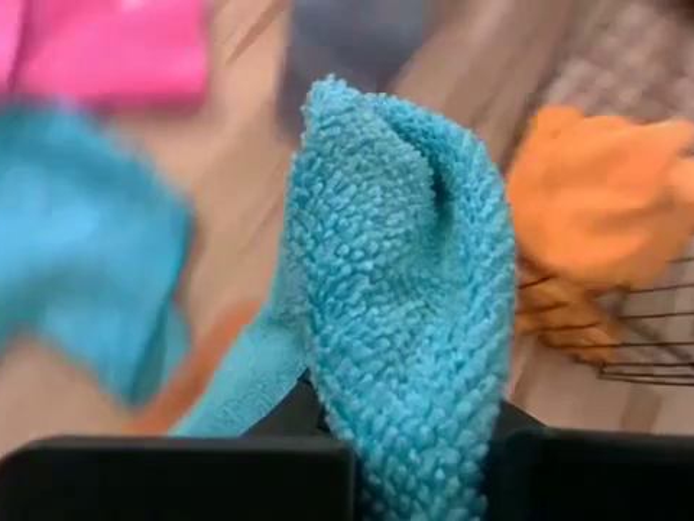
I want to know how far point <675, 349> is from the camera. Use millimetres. 431mm
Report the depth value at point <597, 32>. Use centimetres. 54.7cm
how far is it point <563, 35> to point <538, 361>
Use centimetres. 37.2cm
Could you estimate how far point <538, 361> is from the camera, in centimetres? 40.3cm
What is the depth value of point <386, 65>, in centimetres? 31.3cm
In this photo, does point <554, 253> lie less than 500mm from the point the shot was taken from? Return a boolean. true
